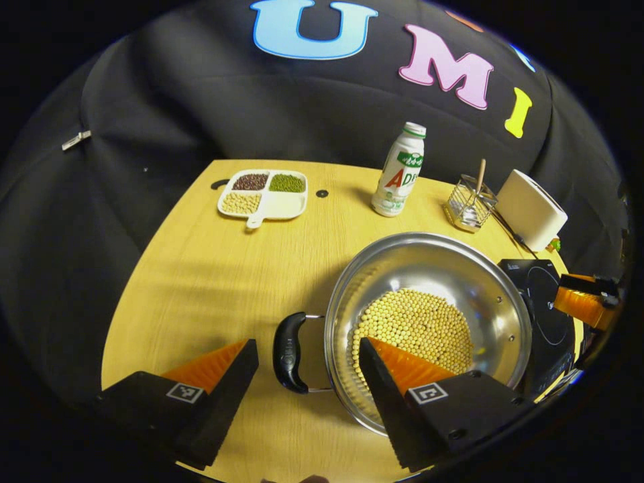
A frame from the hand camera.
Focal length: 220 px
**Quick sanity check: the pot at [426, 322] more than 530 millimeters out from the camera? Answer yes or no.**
No.

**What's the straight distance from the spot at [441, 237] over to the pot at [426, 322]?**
129 millimeters.

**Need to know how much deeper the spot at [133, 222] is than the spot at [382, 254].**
255 millimeters.

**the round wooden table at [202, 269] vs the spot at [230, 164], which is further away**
The spot at [230, 164].

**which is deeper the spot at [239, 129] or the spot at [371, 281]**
The spot at [239, 129].

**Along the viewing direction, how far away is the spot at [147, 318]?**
193 millimeters.

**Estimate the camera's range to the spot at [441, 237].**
253 millimeters.

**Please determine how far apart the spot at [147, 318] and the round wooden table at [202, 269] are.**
115 millimeters.

